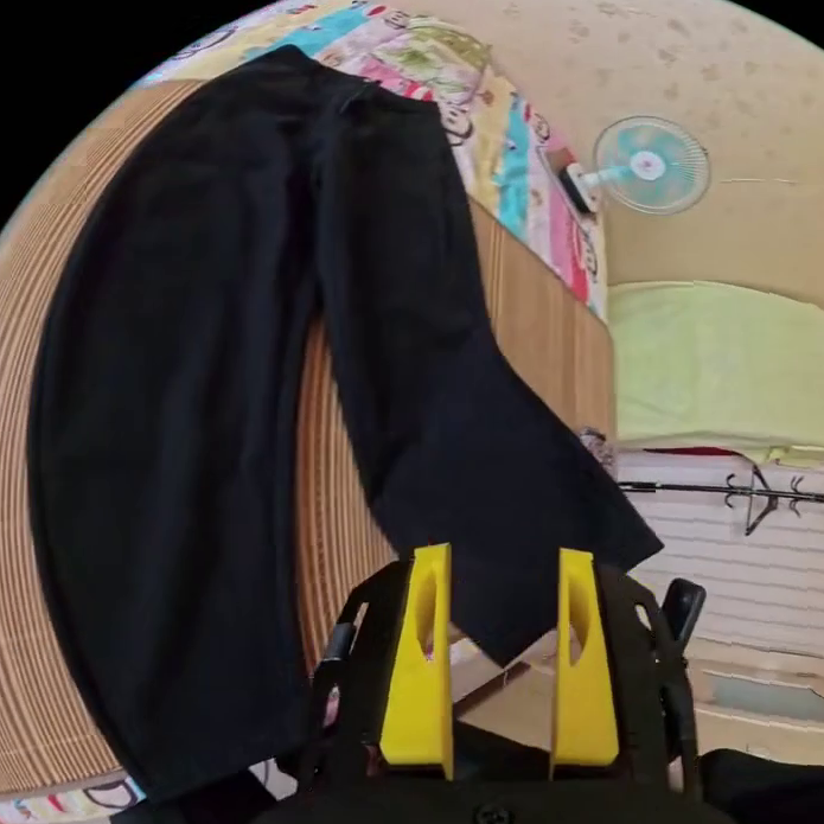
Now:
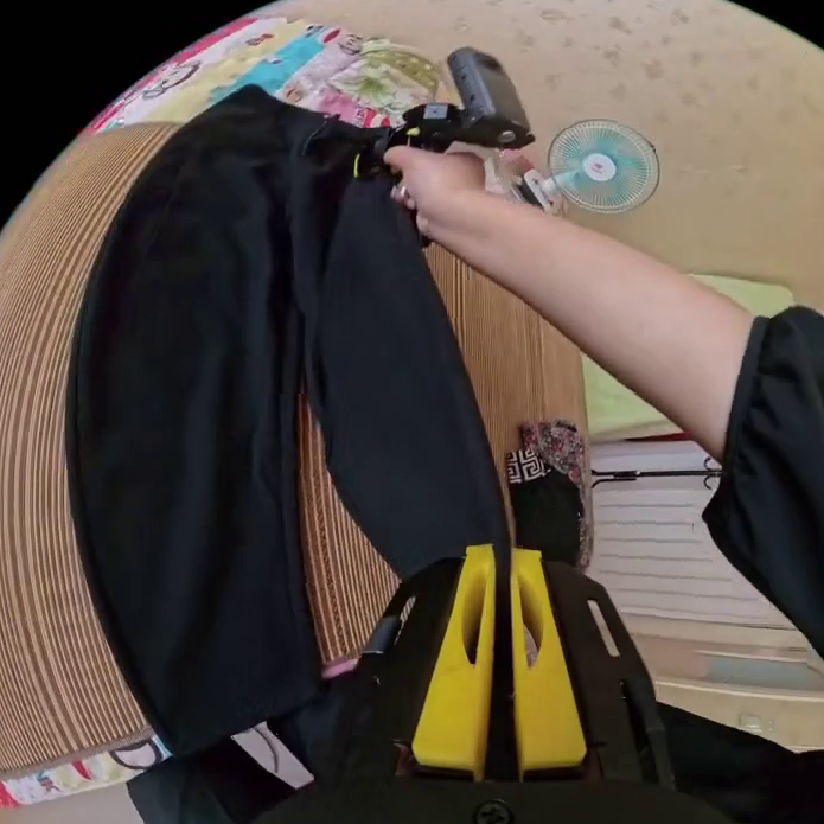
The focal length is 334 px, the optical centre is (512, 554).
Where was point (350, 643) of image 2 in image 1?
hidden
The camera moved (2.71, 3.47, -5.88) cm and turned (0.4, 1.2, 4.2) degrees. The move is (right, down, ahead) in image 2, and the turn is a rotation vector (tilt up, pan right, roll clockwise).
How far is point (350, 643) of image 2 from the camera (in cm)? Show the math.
In image 1: hidden, so can't triangulate
Estimated depth ~ 39.1 cm
